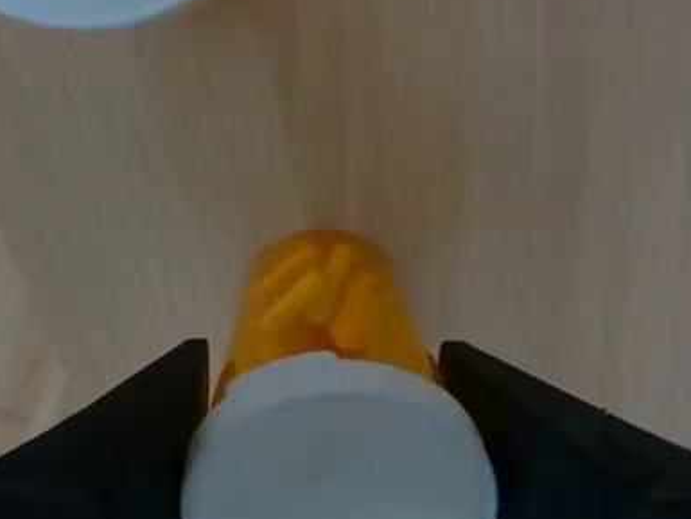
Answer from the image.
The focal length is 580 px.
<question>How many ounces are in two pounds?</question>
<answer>There are 32 ounces in two pounds.</answer>
<question>Find the difference in distance from the camera, the spot at pixel (101, 302) versus the spot at pixel (433, 516). Reply in plain English.</question>
<answer>Depth difference is 2.4 inches.</answer>
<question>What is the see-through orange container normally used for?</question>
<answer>It is normally used to hold prescription pills or capsules.</answer>
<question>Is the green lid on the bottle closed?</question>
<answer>The lid on the bottle is white, not green.</answer>
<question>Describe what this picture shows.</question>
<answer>An orange pill bottle with a white cap sits between two black gripper fingers above a light wooden surface, with the edge of a white rounded object at the top left.</answer>
<question>How far does the white cap @ (244, 383) lie from the point of view of this shot? Reply in plain English.</question>
<answer>About 3.1 inches.</answer>
